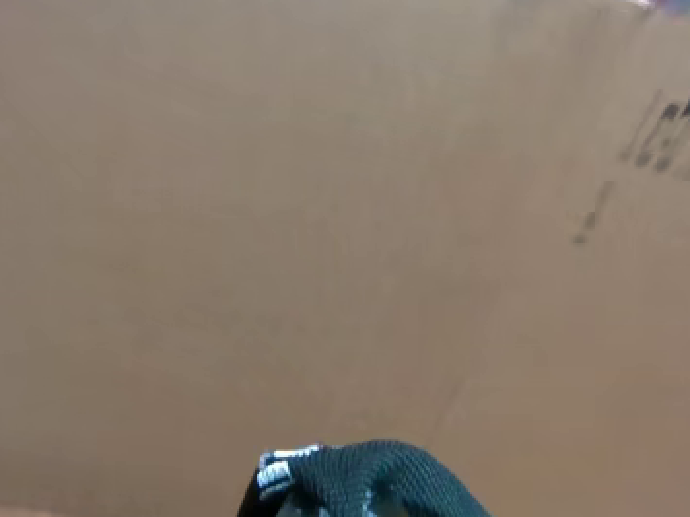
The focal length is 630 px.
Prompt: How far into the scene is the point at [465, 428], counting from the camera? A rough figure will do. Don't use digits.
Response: seventy-nine centimetres

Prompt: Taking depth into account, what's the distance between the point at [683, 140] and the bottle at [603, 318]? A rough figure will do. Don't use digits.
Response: no bottle visible

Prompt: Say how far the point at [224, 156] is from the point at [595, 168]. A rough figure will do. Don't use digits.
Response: thirty-six centimetres

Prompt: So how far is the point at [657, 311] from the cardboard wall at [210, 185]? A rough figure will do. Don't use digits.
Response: fifty-three centimetres

